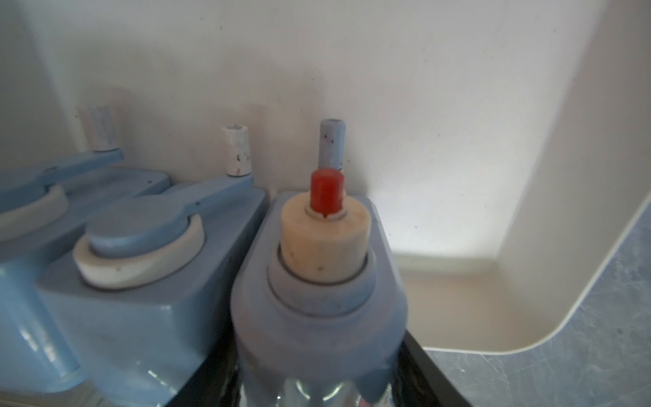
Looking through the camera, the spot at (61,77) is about 11.3 centimetres away.
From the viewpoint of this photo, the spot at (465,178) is 12.4 centimetres away.
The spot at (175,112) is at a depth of 11.7 centimetres.
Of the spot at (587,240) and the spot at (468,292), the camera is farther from the spot at (468,292).
